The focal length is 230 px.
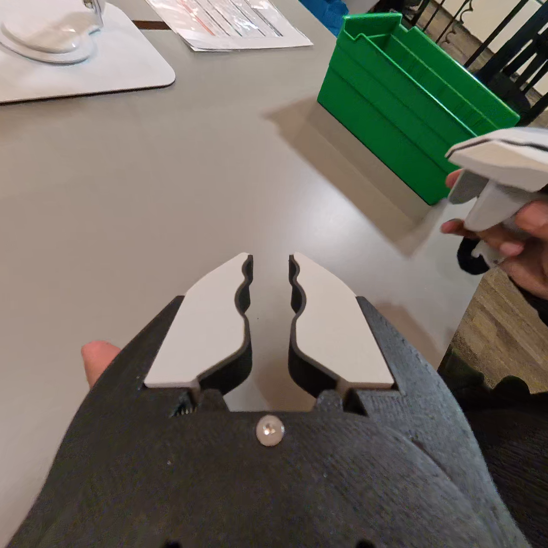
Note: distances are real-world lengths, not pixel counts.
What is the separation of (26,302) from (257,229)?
0.192m

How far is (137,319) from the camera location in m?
0.179

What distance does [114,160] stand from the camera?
22.8 cm

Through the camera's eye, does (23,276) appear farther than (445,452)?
Yes

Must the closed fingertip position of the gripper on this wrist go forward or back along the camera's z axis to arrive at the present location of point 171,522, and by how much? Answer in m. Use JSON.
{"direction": "back", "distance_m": 0.106}

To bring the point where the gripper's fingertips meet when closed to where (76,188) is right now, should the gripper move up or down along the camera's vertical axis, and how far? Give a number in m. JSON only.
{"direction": "up", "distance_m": 0.067}

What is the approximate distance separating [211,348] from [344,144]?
1.324ft

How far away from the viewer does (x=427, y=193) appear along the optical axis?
37.0cm

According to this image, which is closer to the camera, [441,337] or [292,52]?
[441,337]

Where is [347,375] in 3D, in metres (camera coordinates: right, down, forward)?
(0.021, 0.029, 0.065)

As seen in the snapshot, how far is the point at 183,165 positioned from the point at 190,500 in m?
0.278

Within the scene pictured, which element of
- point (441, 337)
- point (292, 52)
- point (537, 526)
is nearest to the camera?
point (537, 526)

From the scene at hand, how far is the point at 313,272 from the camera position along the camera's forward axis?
11.0 cm

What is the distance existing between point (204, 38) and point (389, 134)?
1.076ft

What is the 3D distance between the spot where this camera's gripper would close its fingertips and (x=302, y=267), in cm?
3.5

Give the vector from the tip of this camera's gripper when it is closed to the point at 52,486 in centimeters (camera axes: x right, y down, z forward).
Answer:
(-4.2, 5.1, -9.9)

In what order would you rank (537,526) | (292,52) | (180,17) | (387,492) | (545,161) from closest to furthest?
(387,492) < (545,161) < (537,526) < (180,17) < (292,52)

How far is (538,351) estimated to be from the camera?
1.467 metres

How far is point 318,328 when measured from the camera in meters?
0.080

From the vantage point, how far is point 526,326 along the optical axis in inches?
60.15

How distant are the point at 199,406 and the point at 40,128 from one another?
1.003ft

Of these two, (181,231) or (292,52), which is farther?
(292,52)

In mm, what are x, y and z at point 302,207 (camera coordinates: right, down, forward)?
(36, -82, 286)

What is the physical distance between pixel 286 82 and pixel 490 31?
679.0 cm

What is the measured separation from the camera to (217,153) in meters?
0.276

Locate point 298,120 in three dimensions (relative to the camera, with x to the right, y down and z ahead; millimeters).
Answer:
(39, -241, 360)

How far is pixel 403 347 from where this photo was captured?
0.074 m
